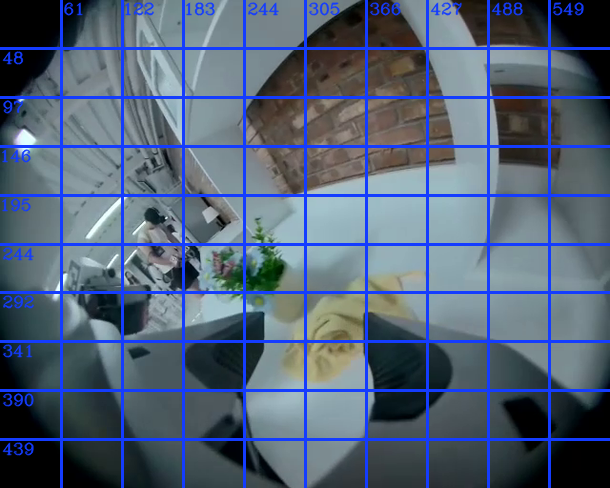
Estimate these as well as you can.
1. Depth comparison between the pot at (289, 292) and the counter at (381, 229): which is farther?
the counter
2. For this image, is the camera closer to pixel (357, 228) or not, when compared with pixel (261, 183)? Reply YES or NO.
YES
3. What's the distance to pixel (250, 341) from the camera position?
67 millimetres
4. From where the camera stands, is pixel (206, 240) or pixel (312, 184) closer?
pixel (312, 184)
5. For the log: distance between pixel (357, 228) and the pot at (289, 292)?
260 millimetres
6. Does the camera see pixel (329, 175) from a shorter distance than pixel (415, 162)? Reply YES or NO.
NO
